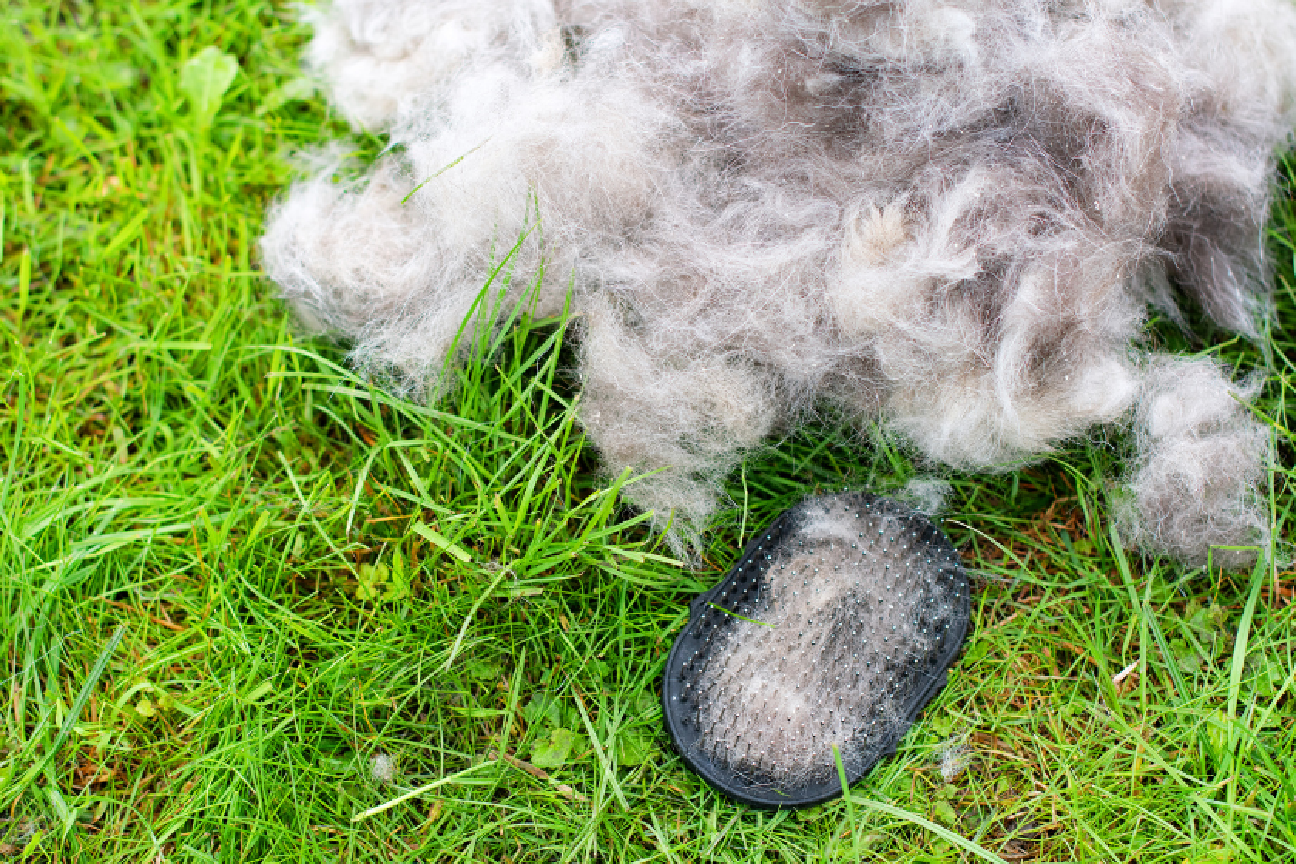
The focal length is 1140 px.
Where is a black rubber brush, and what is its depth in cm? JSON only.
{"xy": [816, 648], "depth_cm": 40.9}
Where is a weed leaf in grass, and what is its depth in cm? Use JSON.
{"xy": [207, 82], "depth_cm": 50.5}
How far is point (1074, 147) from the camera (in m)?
0.407
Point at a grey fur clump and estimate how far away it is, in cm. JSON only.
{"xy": [1198, 468], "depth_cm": 41.1}
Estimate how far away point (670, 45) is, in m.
0.430
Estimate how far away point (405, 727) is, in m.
0.414
